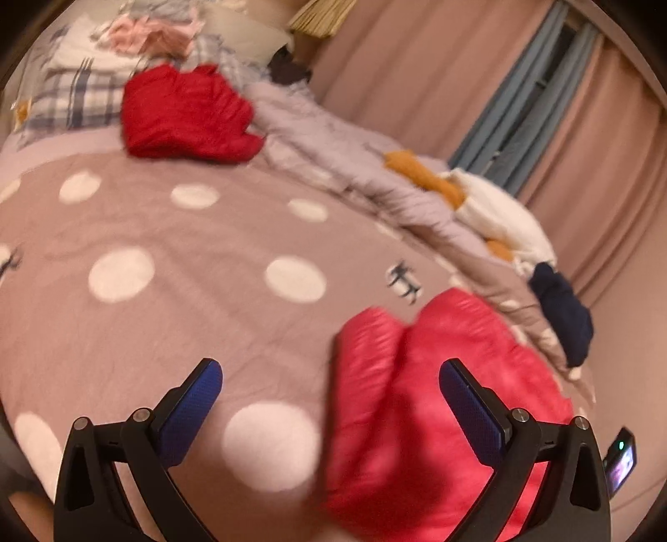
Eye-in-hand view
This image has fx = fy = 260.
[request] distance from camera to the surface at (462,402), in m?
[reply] ~0.084 metres
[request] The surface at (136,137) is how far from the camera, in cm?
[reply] ~26.8 centimetres
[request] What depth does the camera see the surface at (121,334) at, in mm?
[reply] ~142 millimetres
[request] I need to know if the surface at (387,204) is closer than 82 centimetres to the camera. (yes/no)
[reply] yes
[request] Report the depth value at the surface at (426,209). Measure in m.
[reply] ~0.537 metres
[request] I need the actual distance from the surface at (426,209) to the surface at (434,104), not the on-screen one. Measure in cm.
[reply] ~94.0 centimetres
